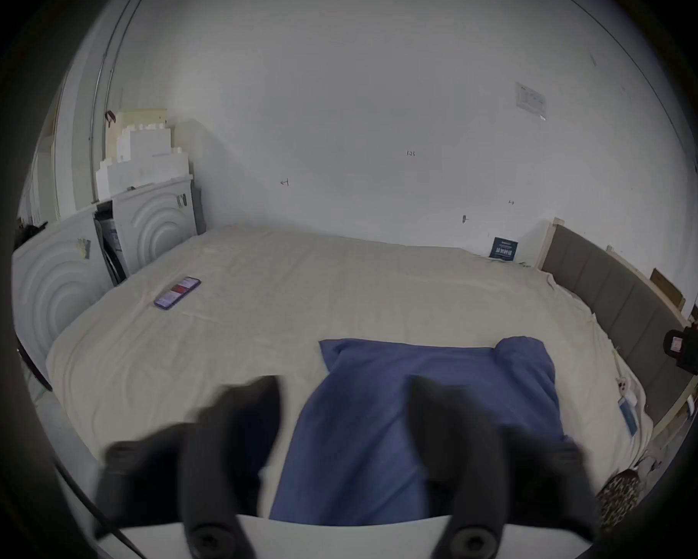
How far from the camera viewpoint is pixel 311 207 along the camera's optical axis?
1.131m

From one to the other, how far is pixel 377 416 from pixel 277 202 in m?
1.151

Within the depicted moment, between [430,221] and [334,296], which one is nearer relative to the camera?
[334,296]

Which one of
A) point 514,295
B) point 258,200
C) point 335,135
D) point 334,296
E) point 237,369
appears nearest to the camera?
point 237,369

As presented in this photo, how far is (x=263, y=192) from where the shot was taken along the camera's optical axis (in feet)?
3.678

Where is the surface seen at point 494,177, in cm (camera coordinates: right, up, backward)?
(77.3, 53.9, -90.5)

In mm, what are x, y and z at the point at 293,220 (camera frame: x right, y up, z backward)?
(-311, 335, -1180)

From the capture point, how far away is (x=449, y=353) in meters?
0.453

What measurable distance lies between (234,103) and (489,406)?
5.434 ft

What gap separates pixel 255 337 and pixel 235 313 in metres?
0.113

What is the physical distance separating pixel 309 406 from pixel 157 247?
112.8cm

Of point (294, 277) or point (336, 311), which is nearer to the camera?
point (336, 311)

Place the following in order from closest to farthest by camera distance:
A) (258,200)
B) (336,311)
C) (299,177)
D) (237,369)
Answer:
(237,369) → (336,311) → (299,177) → (258,200)

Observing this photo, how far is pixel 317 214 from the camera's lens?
1.147 metres

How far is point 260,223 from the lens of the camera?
1.215 m

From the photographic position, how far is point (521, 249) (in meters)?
1.054

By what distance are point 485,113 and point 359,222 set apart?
922 millimetres

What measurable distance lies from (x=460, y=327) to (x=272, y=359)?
47.8 centimetres

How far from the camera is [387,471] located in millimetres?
240

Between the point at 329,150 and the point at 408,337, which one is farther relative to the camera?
the point at 329,150

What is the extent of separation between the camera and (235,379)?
0.352 meters

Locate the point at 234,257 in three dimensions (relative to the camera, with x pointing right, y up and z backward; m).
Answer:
(-0.457, 0.091, -0.793)

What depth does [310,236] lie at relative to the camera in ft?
3.520
